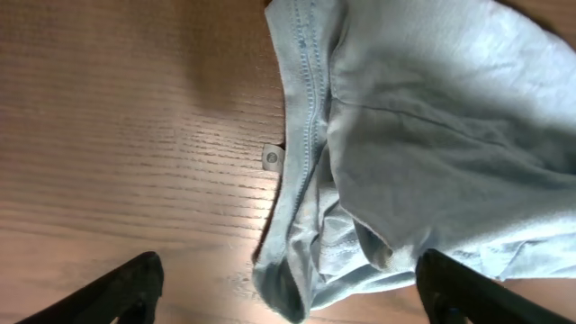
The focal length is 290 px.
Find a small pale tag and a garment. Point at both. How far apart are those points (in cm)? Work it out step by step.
Small pale tag: pixel (273, 152), depth ~ 17.0 cm
Garment: pixel (428, 82), depth ~ 15.9 cm
Offset across the image ~ 9.4 cm
Depth offset = 17.0 - 15.9 = 1.1 cm
Total distance = sqrt(offset across the image**2 + depth offset**2) = sqrt(9.4**2 + 1.1**2) = 9.5 cm
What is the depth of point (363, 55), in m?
0.152
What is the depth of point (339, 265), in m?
0.195
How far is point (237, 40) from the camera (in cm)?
14.4
